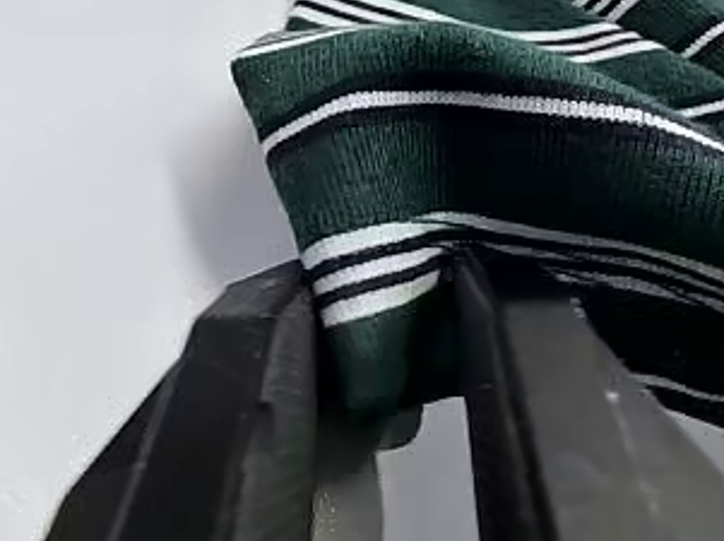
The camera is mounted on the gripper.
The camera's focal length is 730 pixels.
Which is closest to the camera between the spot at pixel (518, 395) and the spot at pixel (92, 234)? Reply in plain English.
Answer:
The spot at pixel (518, 395), I think.
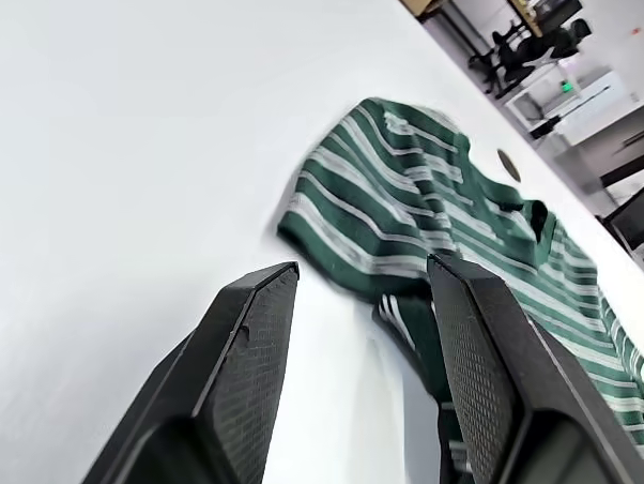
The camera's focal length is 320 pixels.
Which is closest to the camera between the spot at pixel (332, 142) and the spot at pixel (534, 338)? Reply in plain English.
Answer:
The spot at pixel (534, 338), I think.
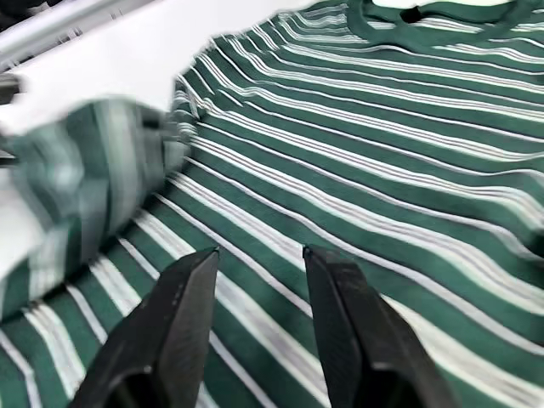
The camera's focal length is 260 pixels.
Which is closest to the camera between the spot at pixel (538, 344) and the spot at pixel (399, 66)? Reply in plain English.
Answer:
The spot at pixel (538, 344), I think.
